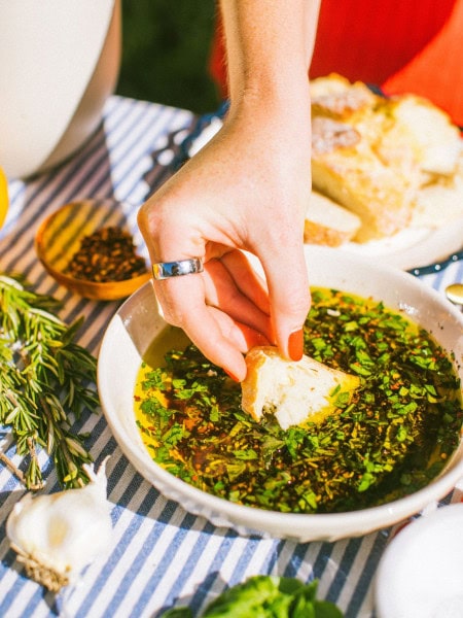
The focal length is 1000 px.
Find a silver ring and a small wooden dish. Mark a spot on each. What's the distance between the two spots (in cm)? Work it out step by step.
Silver ring: at (177, 268), depth ≈ 43.0 cm
Small wooden dish: at (70, 240), depth ≈ 53.3 cm
Difference in the image plane ≈ 6.5 cm
Depth difference = 53.3 - 43.0 = 10.3 cm
Straight-line distance = sqrt(difference in the image plane^2 + depth difference^2) = sqrt(6.5^2 + 10.3^2) = 12.2 cm
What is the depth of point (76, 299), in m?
0.526
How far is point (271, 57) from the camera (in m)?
0.437
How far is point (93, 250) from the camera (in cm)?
52.5
